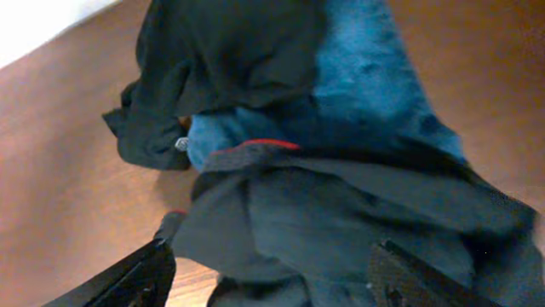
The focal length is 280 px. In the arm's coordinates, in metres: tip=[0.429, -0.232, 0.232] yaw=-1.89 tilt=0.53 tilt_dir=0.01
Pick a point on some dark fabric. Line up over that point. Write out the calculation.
Dark fabric: at (292, 214)
Going straight down, the gripper lands at: (297, 211)
Error right in the image ≈ -0.003 m
Error up in the image ≈ -0.002 m
Image right, in the arm's axes = (cos(yaw), sin(yaw)) = (cos(-1.89), sin(-1.89)) = (-0.314, -0.949)
Image up, in the arm's axes = (-sin(yaw), cos(yaw)) = (0.949, -0.314)
Move = error right × image right + error up × image up = -0.003 × (-0.314, -0.949) + (-0.002) × (0.949, -0.314) = (-0.001, 0.003) m
New position = tip + move = (0.429, -0.232) + (-0.001, 0.003) = (0.428, -0.229) m
Length of the move = √((-0.001)² + 0.003²) = 0.003 m
Lined up to begin with (within 0.02 m)? 0.003 < 0.02, so yes
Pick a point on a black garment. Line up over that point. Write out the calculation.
Black garment: at (226, 51)
Going straight down, the gripper lands at: (297, 211)
Error right in the image ≈ -0.067 m
Error up in the image ≈ 0.135 m
Image right, in the arm's axes = (cos(yaw), sin(yaw)) = (cos(-1.89), sin(-1.89)) = (-0.314, -0.949)
Image up, in the arm's axes = (-sin(yaw), cos(yaw)) = (0.949, -0.314)
Move = error right × image right + error up × image up = -0.067 × (-0.314, -0.949) + 0.135 × (0.949, -0.314) = (0.149, 0.021) m
New position = tip + move = (0.429, -0.232) + (0.149, 0.021) = (0.578, -0.211) m
Length of the move = √(0.149² + 0.021²) = 0.150 m
Lined up to begin with (within 0.02 m)? 0.150 ≥ 0.02, so no
